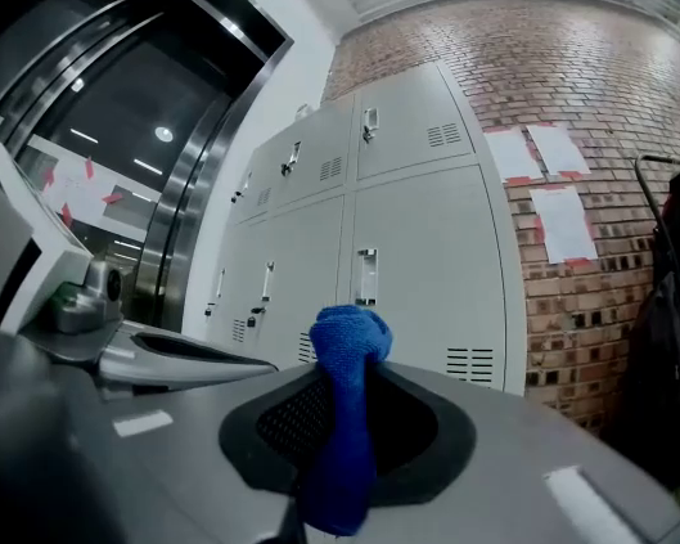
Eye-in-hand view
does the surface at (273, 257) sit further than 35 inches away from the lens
No

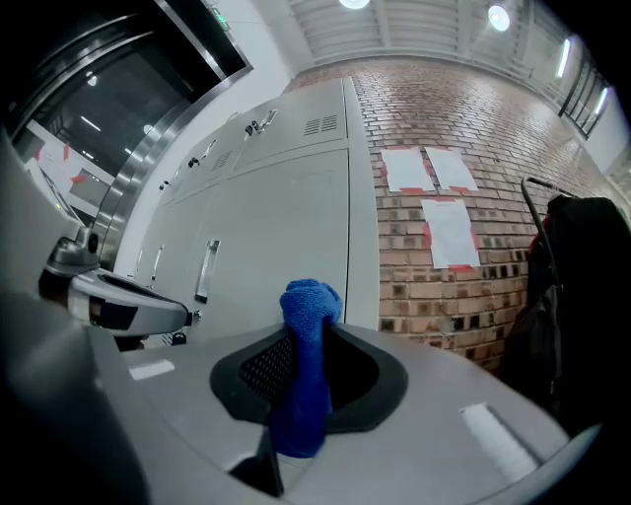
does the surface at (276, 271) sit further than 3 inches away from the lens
Yes

